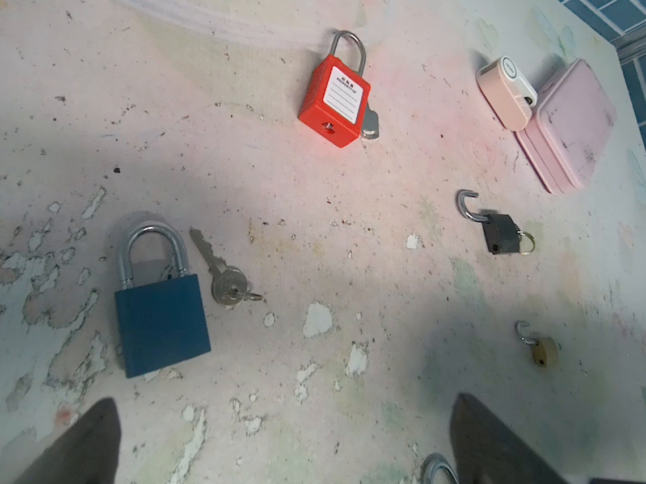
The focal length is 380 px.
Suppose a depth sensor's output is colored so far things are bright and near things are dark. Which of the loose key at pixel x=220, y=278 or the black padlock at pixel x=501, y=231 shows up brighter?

the black padlock

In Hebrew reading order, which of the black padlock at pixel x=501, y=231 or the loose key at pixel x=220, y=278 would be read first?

the black padlock

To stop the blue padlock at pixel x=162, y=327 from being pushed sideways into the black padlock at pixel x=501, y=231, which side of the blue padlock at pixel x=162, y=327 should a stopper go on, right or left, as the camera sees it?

right

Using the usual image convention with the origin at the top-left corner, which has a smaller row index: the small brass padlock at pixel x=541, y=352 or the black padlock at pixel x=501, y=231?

the black padlock

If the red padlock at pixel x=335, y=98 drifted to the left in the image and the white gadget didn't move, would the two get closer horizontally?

no

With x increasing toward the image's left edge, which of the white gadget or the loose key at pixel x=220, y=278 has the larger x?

the loose key

